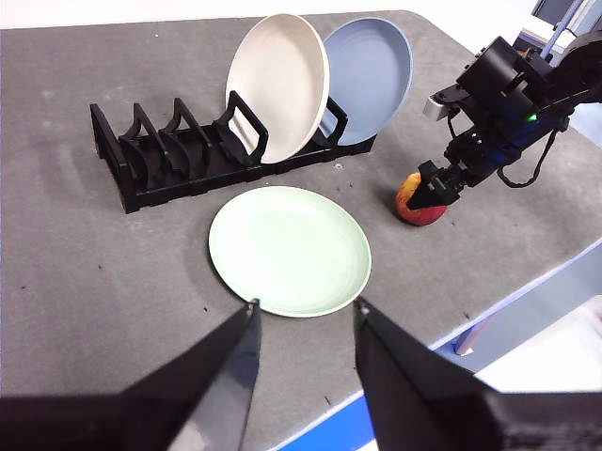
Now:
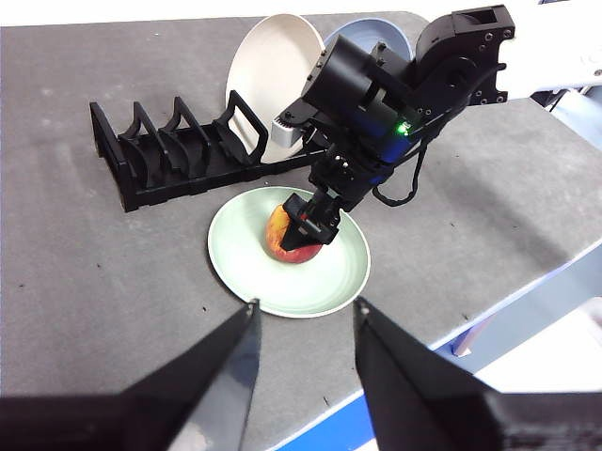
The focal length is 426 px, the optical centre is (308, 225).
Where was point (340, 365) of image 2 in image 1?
[342, 364]
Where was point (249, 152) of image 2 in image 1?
[249, 153]
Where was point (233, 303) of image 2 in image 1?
[234, 304]
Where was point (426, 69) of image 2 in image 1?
moved
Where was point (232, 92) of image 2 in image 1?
[232, 93]
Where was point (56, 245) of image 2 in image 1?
[58, 247]
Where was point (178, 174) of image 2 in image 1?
[178, 175]
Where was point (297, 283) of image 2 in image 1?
[298, 283]
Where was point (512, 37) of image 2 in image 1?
moved
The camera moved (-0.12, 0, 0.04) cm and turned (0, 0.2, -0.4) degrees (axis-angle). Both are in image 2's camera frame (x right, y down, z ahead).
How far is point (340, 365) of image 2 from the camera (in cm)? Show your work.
Same point in image 1: (342, 364)
Lens distortion: small
With the camera's turn undone = (342, 364) rotated by (0, -0.2, 0.4) degrees = (340, 364)
Disparity in y = 364 − 365 = -1 px, too small to triangulate
Depth ≈ 46.0 cm
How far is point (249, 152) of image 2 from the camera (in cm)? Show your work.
Same point in image 1: (249, 153)
Lens distortion: small
With the camera's turn undone = (249, 153) rotated by (0, -0.2, 0.4) degrees = (248, 153)
Disparity in x = 248 − 249 = -1 px, too small to triangulate
Depth ≈ 62.8 cm
